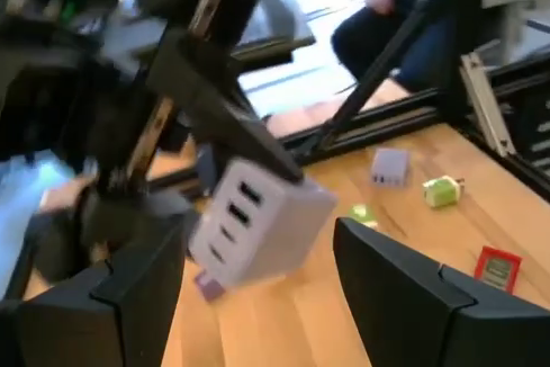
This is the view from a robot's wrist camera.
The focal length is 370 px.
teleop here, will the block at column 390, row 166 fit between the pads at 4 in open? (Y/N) Y
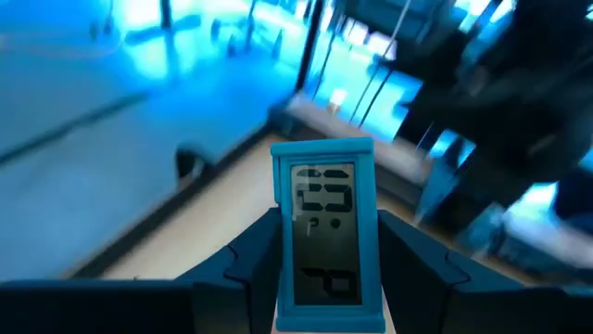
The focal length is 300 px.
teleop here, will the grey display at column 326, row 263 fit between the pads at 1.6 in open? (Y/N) Y
